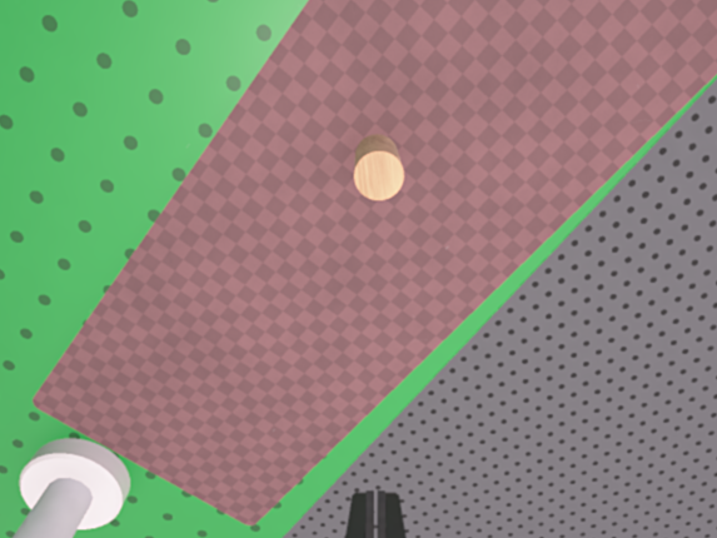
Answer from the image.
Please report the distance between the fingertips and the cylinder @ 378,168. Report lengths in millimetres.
247 millimetres.
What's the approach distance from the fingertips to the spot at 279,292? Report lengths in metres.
0.303 metres.
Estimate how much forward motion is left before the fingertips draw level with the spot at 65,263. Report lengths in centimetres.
30.1 centimetres.
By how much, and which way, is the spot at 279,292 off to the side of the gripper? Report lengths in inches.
Left by 2.8 inches.
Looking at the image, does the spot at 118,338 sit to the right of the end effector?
No.
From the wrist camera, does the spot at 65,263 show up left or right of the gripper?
Left.
